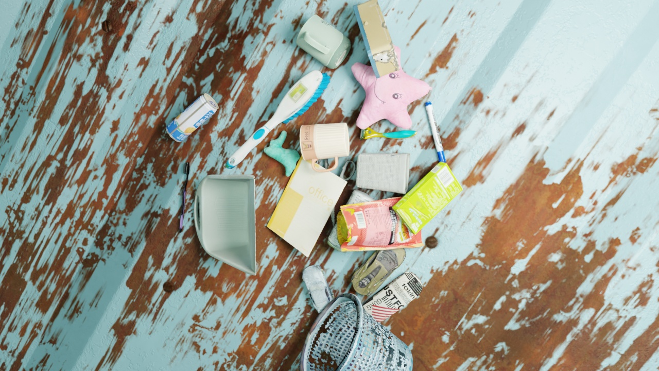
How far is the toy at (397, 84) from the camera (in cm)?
107.6
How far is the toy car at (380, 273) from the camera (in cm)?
113.9
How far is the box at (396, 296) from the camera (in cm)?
113.4
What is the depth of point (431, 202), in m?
1.056
